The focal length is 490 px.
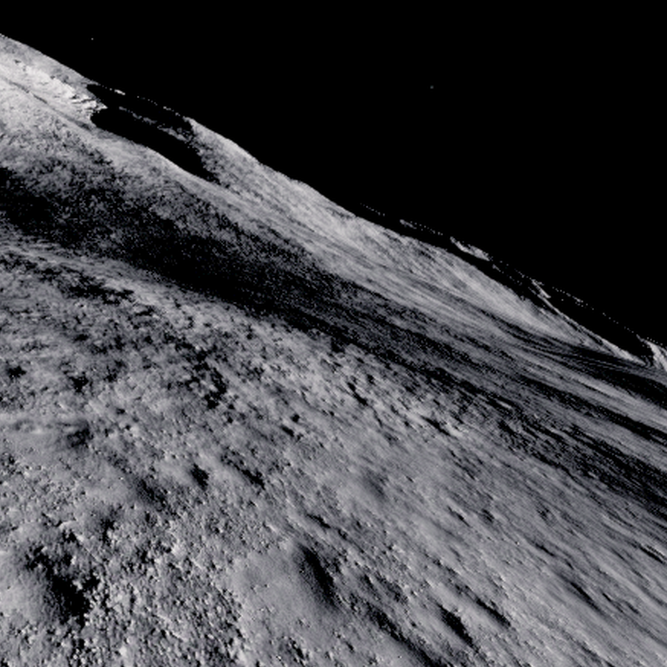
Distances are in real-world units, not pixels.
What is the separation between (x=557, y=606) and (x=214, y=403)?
769 centimetres

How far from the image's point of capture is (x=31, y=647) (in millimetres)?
3539

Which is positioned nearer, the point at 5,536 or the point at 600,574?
the point at 5,536

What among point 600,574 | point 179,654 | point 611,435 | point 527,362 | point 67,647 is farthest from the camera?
point 527,362

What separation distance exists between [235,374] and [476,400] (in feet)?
56.5

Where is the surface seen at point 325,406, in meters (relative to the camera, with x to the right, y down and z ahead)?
(-0.30, 2.33, 15.21)

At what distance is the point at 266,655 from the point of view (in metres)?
4.52

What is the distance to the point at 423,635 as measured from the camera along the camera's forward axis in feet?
19.4

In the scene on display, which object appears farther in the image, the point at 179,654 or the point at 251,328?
the point at 251,328

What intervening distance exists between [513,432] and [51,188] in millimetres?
71800

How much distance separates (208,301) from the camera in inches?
1345

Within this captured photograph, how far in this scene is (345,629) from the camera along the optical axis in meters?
5.39

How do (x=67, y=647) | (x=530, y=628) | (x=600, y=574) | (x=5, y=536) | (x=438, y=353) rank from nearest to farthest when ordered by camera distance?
(x=67, y=647), (x=5, y=536), (x=530, y=628), (x=600, y=574), (x=438, y=353)

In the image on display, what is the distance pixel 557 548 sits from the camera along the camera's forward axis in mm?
11075

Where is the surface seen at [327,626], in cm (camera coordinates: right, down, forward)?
(-8, 325, 530)

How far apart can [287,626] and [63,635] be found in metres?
2.23

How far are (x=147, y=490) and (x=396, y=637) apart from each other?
3.64 m

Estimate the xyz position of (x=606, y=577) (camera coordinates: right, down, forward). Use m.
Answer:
(5.62, 5.11, 10.56)

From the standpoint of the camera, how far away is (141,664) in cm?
383

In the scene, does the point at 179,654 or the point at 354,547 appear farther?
the point at 354,547

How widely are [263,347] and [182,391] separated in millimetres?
10476

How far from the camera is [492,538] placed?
10107 millimetres

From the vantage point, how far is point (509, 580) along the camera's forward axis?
8.48m
